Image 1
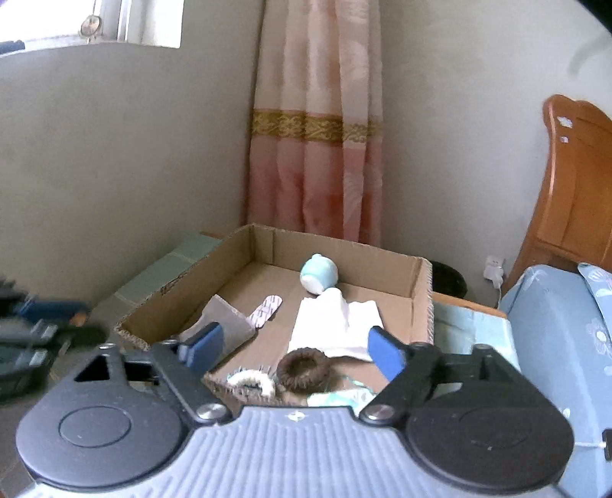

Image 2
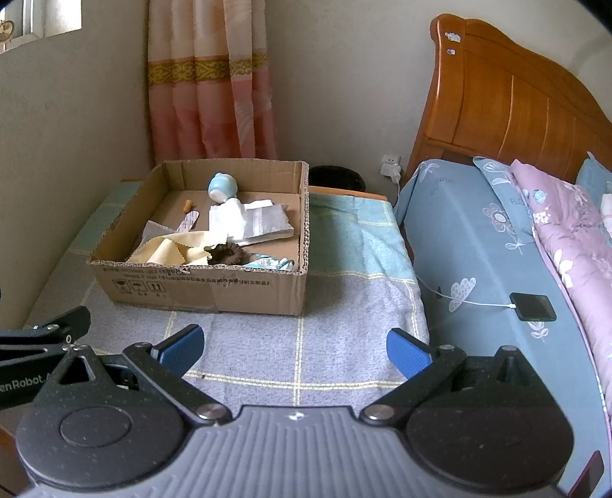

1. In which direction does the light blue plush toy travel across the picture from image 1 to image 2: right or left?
Left.
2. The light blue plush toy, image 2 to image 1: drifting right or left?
Right.
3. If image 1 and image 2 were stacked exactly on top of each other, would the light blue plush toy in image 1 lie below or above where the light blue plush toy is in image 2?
Below.
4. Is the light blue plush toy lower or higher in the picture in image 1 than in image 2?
Lower.
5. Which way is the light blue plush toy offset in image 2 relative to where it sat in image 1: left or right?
Left.
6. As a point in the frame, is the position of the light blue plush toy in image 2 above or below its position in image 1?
Above.
